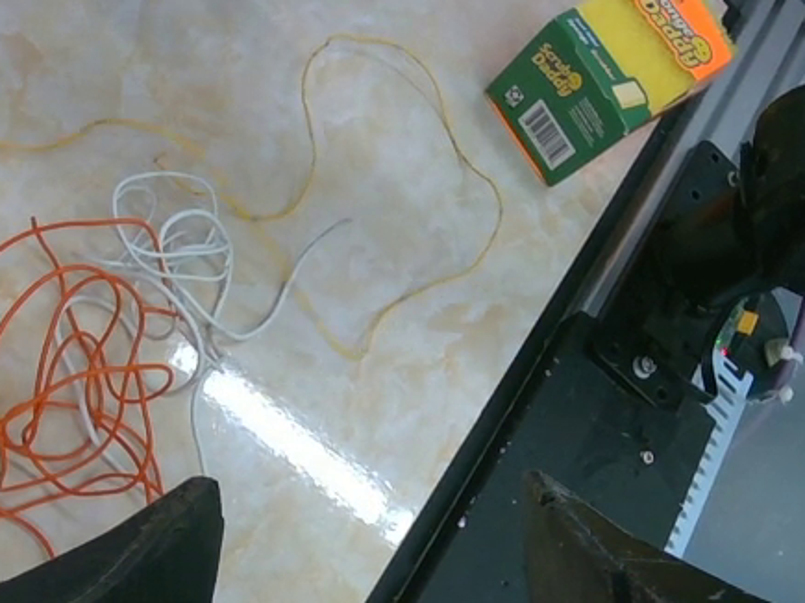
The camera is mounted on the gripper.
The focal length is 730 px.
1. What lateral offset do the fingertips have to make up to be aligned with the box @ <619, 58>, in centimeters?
Right by 13.1 cm
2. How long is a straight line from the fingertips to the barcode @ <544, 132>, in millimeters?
329 mm
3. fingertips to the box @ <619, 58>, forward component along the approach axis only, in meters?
0.303 m
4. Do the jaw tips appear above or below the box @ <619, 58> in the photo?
Below
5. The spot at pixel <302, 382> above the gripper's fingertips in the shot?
Yes
